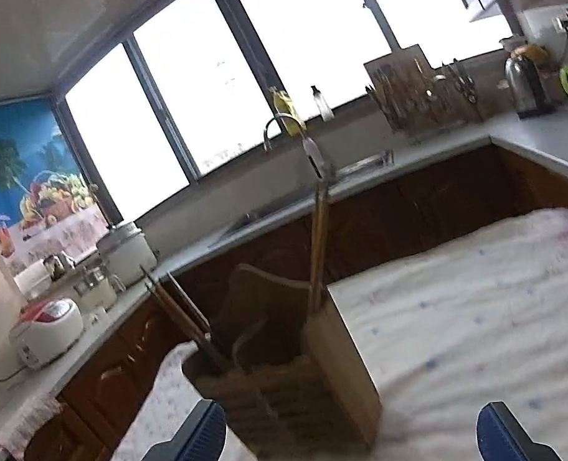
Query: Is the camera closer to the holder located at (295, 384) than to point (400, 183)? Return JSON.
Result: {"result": true}
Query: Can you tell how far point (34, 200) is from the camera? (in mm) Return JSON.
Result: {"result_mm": 1863}
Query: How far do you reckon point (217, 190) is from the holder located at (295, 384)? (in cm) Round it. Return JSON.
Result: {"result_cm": 185}
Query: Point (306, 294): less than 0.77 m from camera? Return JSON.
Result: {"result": true}
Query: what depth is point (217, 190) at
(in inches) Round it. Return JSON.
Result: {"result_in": 81}
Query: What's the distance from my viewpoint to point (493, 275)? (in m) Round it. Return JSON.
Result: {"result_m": 0.44}
